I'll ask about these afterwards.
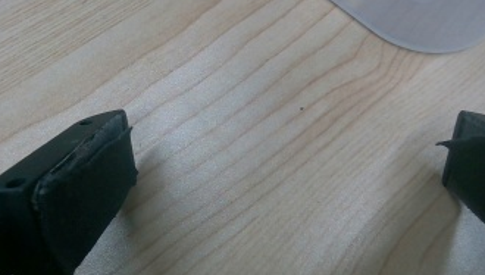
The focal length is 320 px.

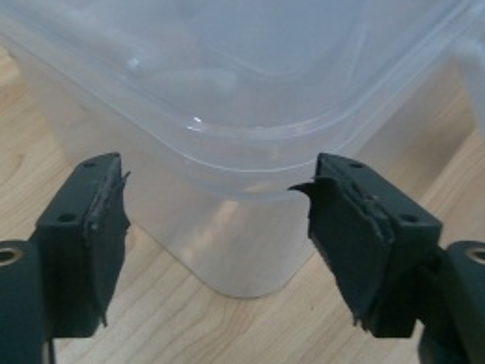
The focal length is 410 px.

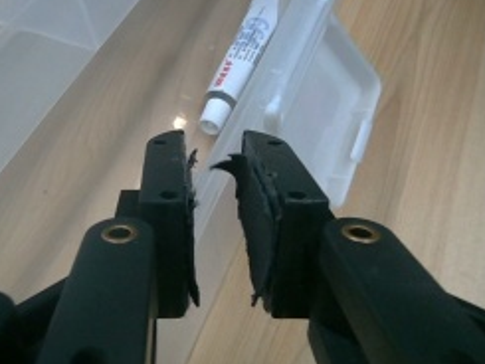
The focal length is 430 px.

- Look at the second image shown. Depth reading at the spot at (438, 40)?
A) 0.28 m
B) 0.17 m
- B
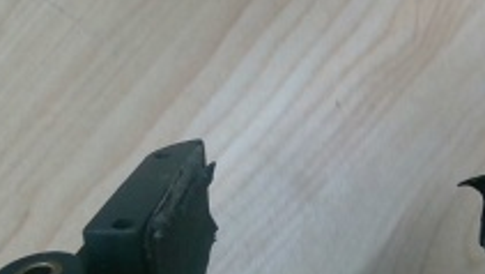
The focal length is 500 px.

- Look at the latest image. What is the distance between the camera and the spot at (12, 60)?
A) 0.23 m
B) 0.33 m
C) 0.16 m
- A
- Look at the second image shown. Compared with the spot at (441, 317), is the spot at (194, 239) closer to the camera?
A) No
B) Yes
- A
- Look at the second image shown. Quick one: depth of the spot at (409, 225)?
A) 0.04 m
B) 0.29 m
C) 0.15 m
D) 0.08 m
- D
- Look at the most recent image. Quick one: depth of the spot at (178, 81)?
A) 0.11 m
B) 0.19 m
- B
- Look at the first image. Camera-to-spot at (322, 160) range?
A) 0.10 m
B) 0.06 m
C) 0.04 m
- A
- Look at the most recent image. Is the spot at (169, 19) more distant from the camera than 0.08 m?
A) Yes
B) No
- A
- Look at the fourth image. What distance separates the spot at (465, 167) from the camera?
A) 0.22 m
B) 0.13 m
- B
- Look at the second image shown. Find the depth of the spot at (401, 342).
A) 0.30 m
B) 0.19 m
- B
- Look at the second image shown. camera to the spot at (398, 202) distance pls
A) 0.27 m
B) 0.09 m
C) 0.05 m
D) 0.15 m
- B
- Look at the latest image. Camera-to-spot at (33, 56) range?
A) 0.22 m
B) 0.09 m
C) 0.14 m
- A
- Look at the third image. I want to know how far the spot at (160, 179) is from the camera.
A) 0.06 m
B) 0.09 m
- B
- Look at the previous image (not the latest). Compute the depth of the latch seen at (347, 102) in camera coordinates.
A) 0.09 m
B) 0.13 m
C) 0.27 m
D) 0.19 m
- D
